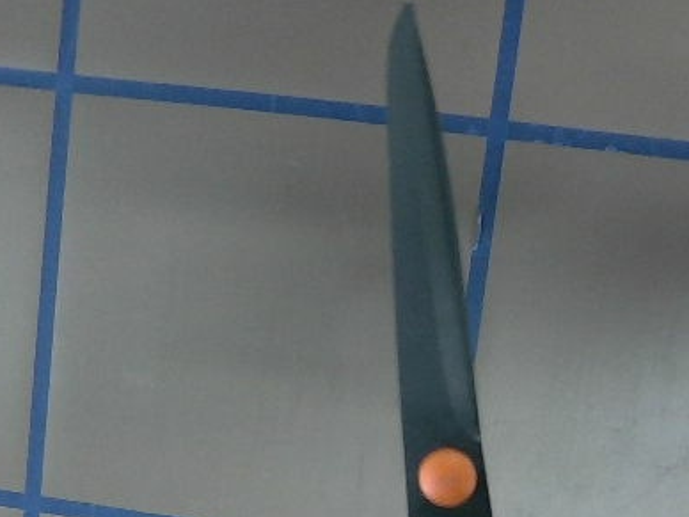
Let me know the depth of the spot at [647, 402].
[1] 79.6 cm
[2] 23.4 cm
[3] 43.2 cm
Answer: [3]
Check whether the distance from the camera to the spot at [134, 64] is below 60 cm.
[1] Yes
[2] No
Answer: [1]
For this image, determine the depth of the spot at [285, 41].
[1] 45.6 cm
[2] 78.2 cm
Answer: [1]
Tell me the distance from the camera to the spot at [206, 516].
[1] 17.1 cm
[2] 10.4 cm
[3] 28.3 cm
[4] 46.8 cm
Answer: [4]
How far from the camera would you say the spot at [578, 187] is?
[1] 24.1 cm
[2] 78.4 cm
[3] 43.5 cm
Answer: [3]
